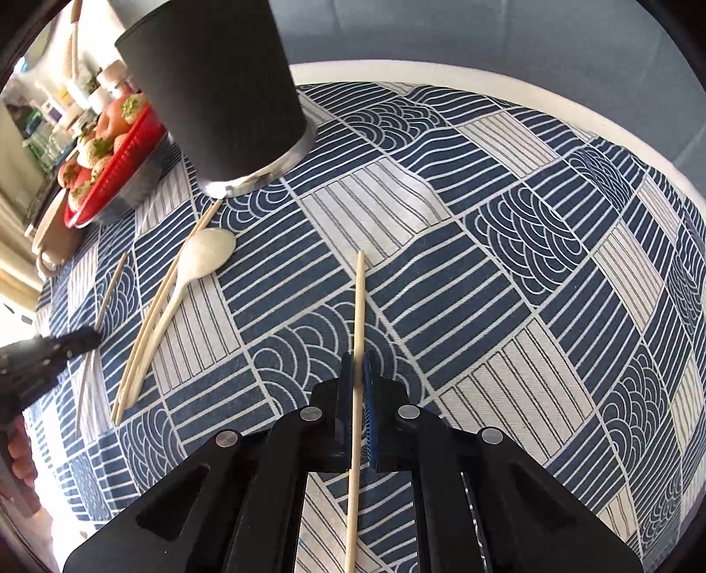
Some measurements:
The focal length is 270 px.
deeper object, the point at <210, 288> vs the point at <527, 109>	the point at <527, 109>
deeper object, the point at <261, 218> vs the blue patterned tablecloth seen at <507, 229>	the point at <261, 218>
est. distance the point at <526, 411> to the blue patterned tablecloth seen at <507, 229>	4.2 in
